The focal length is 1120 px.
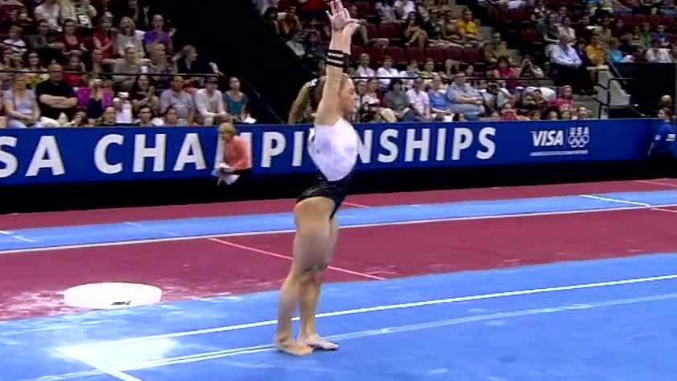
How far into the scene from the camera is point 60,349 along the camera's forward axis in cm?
731

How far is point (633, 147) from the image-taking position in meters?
20.5

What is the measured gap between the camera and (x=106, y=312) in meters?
8.55

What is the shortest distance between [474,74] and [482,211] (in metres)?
5.73

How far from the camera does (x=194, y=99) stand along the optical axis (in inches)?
633

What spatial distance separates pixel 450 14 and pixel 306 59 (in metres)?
5.12

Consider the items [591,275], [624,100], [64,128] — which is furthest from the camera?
[624,100]

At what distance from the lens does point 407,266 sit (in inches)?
438

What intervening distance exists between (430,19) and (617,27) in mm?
4971

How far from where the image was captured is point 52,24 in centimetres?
1621

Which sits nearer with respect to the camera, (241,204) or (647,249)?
(647,249)

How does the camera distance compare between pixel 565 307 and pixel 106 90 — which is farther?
pixel 106 90

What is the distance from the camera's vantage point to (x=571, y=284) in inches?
401

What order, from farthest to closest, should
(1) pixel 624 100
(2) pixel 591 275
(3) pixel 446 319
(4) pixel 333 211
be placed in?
(1) pixel 624 100
(2) pixel 591 275
(3) pixel 446 319
(4) pixel 333 211

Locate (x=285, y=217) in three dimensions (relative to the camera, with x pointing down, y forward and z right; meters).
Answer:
(0.35, 14.54, -0.69)

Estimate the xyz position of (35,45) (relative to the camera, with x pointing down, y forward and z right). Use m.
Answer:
(-2.06, 15.91, -4.29)

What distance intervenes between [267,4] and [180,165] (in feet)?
16.3

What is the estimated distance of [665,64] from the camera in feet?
74.1

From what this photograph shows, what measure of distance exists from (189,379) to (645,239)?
314 inches

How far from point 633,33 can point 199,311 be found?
59.2 ft

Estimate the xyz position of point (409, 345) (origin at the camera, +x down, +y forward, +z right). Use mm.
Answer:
(1055, 7652, 482)

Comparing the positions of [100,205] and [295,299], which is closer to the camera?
[295,299]

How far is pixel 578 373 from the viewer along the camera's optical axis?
22.7 ft
